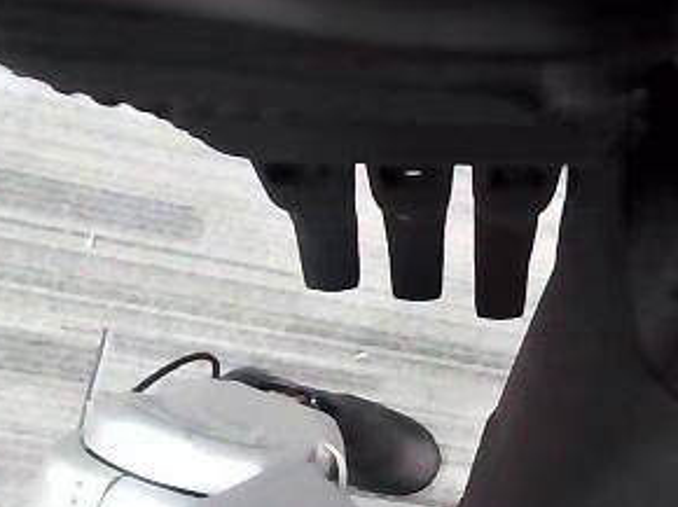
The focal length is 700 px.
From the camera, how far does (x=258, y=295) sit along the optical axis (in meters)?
0.63

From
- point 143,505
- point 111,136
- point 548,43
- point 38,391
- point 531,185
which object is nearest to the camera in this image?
point 548,43

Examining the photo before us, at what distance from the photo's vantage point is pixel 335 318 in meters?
0.62

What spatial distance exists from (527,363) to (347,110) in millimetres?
43

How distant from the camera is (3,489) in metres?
0.60

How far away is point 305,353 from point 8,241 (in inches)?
9.97

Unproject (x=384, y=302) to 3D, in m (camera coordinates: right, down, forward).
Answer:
(0.039, 0.043, 0.625)

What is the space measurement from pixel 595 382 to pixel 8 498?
62.5 cm

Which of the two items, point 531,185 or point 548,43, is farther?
point 531,185

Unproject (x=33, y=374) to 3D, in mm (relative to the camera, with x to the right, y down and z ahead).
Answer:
(-240, 101, 622)

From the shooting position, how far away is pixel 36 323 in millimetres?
632

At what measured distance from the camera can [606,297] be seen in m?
0.07

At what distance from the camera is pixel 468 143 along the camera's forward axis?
0.07 metres

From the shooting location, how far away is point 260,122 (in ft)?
0.23

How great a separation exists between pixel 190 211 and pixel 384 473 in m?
0.28

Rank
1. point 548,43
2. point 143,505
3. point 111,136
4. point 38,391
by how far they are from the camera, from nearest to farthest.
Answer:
point 548,43 → point 143,505 → point 38,391 → point 111,136

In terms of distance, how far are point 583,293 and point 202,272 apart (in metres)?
0.58

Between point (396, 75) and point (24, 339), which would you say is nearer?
point (396, 75)

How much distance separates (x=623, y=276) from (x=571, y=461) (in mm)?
25

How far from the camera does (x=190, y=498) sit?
29.1 centimetres

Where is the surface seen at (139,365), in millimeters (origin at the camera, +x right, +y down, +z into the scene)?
(-161, 95, 620)

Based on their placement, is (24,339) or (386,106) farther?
(24,339)

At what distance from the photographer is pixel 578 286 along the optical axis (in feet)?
0.24
